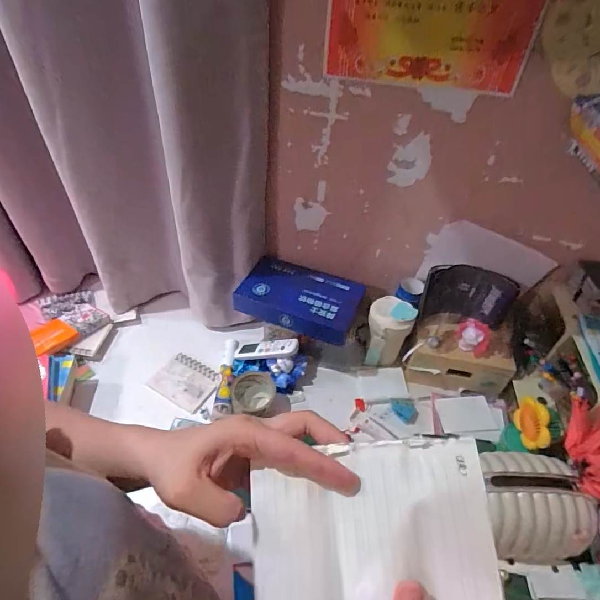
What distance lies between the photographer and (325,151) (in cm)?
68.6

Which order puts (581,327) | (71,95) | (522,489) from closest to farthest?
(522,489), (71,95), (581,327)

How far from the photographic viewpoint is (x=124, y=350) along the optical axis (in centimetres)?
85.9

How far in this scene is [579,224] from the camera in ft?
2.274

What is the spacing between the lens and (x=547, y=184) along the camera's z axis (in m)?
0.674

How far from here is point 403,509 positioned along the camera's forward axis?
25.9cm

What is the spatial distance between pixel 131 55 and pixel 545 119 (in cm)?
61.5

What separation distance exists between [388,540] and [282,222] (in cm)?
64.8

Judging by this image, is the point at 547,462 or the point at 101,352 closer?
the point at 547,462

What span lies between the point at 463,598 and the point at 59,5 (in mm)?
746

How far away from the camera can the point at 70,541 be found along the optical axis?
232 mm

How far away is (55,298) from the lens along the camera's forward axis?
946 mm

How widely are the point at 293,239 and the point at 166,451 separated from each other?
600 mm

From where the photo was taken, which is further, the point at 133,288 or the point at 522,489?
the point at 133,288

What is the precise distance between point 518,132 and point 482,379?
1.477 feet

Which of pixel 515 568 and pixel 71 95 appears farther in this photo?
pixel 71 95

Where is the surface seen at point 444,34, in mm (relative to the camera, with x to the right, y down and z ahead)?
(204, -374, 551)

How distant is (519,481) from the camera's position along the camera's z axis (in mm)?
550

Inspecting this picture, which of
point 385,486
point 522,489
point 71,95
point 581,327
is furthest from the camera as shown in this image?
point 581,327

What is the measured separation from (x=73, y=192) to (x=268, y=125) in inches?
16.38

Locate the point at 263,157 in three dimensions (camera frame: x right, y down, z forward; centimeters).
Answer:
(-6.4, -24.8, 68.2)

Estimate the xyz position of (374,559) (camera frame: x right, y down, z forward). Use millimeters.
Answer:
(49, 171, 257)

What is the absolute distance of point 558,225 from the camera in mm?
707
